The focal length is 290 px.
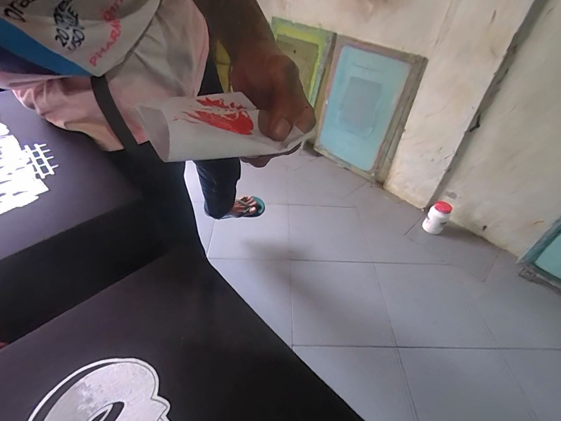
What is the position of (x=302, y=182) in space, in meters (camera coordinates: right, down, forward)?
(0.150, -0.188, 1.963)

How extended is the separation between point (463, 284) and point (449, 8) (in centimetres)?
119.5

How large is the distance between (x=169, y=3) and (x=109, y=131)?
0.21 meters

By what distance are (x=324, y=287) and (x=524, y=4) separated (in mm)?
1306

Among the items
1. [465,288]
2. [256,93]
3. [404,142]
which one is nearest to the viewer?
[256,93]

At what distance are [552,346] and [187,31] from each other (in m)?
1.59

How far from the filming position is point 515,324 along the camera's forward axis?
1.21m

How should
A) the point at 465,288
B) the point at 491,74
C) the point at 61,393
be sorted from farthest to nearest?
1. the point at 465,288
2. the point at 491,74
3. the point at 61,393

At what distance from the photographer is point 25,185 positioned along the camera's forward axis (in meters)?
0.31

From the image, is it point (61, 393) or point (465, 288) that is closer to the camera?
point (61, 393)

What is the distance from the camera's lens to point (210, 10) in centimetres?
31.6

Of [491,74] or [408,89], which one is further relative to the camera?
[408,89]

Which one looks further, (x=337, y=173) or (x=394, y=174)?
(x=337, y=173)

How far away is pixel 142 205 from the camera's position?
0.61 meters

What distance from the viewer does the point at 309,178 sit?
6.473 feet

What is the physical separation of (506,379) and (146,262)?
4.304 ft

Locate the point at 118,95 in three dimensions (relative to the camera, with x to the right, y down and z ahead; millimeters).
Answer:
(-227, -162, 410)

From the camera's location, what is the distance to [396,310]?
128.3 centimetres

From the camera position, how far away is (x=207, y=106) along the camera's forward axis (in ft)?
0.75

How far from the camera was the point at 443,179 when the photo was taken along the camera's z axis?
60.62 inches

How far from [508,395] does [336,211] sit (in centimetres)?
111.8

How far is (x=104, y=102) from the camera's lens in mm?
382

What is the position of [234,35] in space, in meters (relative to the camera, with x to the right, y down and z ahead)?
(-0.046, -0.177, 0.295)
